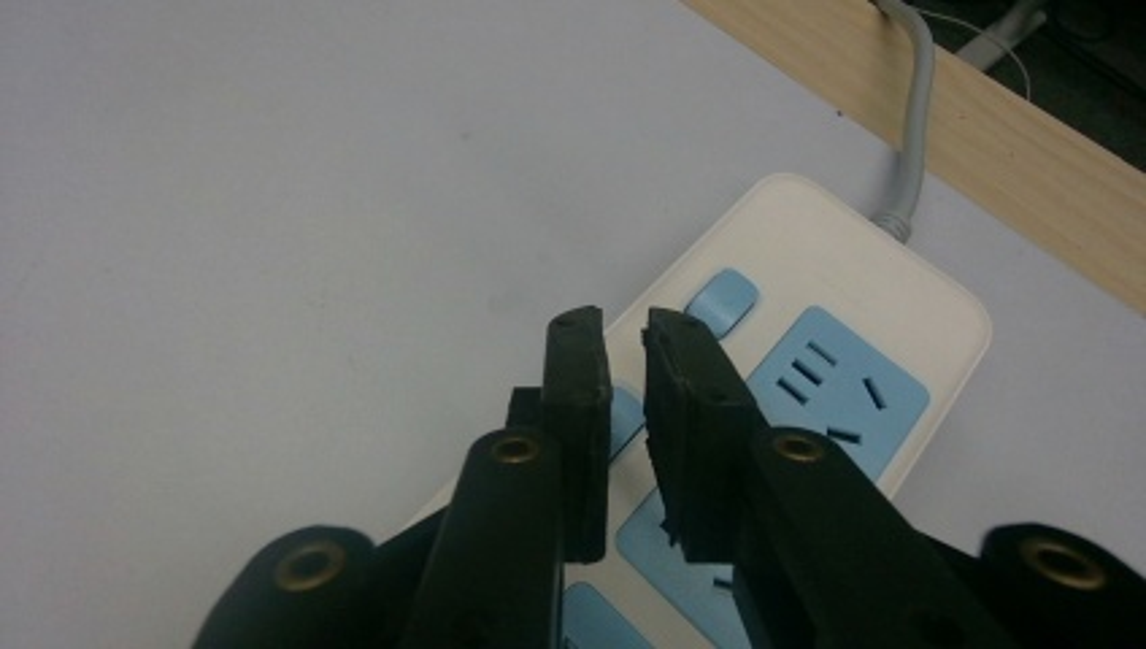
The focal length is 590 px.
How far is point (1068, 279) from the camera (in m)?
0.19
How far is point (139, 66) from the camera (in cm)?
19.9
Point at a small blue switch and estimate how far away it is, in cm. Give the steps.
Position in the image: (720, 296)
Opposite edges: (705, 285), (745, 317)
Apparent size = sqrt((745 - 705)^2 + (317 - 285)^2) = 51 px
Real size ≈ 1.2 cm
Depth = focal length * real size / apparent size = 590 * 1.2 / 51 = 13.9 cm
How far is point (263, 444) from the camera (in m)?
0.15
